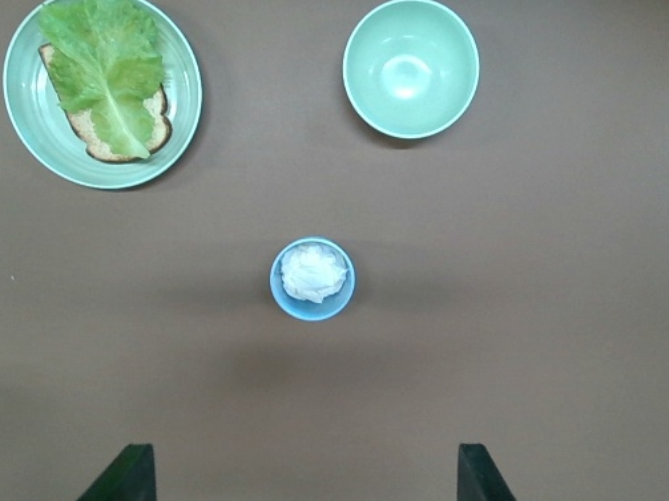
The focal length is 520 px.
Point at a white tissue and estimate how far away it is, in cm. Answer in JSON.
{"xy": [314, 269], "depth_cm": 51.5}
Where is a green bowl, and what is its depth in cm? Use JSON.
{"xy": [411, 52], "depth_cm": 54.2}
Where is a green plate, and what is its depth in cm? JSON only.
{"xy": [39, 121], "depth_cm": 53.7}
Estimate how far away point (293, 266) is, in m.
0.513
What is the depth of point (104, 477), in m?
0.128
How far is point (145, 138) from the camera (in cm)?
52.4
